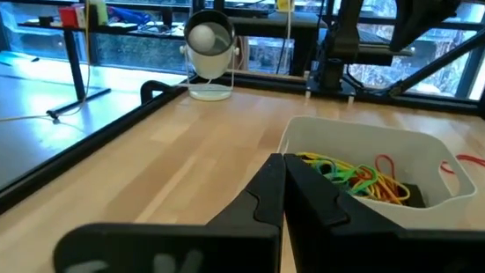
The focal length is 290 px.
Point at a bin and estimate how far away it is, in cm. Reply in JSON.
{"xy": [422, 155], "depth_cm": 37.3}
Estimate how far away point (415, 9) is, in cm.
36.8
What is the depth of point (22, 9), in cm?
376.1
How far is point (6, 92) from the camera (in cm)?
327.2
